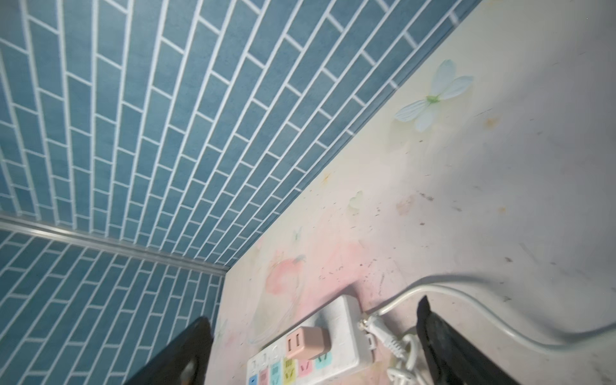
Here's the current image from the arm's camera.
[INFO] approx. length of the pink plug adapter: 5.9 cm
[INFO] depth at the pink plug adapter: 27.4 cm
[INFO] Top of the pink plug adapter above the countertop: 7.9 cm
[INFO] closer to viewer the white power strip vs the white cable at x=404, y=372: the white cable
